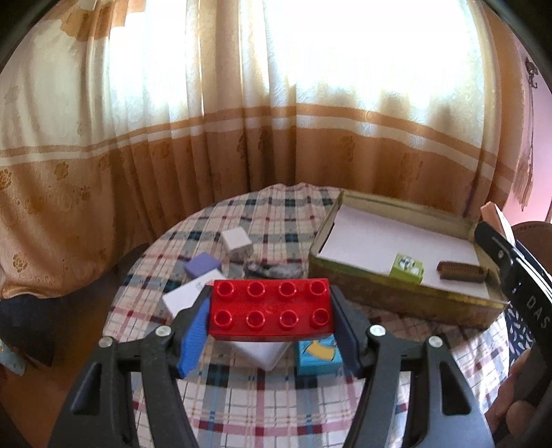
which of the gold box at (397, 300) and point (146, 108) does the camera see from farther away
=> point (146, 108)
Give the depth of the blue carton at (319, 357) relative to the camera.
=> 151 mm
The purple box at (202, 265) and the white box at (186, 296): which of them is farther from the lens?
=> the purple box
Order the red eight-stud toy brick at (273, 310) and the checked tablecloth at (276, 407) by distance to the camera: which is closest?
=> the red eight-stud toy brick
If you measured straight from the checked tablecloth at (276, 407) to the red eight-stud toy brick at (273, 310) with a ruler, what would you get?
=> 120 mm
In terms of distance to the camera, which is greater: the white cube at (236, 241) or the white block at (262, 353)?
=> the white cube
